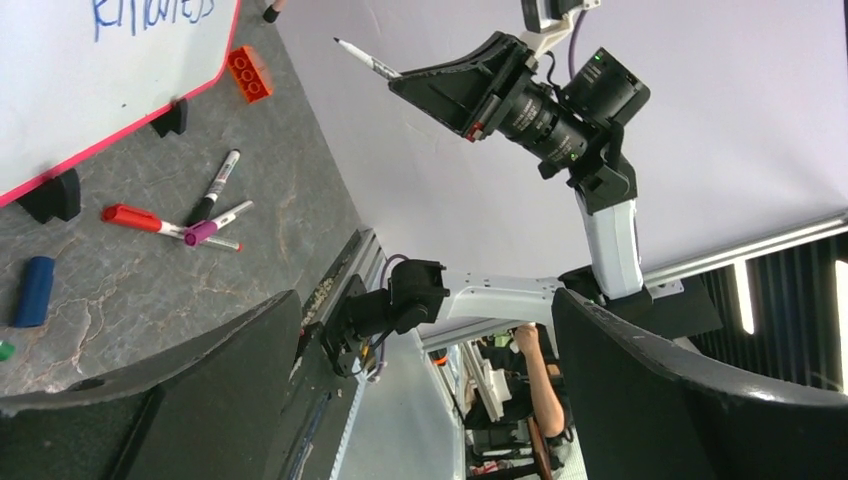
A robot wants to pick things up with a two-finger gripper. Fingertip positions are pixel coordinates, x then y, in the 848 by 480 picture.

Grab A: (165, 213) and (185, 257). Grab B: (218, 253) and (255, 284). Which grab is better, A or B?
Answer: A

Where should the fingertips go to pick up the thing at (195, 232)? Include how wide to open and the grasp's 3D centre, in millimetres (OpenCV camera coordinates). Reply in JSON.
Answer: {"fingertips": [[194, 211], [209, 250]], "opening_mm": 36, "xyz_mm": [-207, -10, 388]}

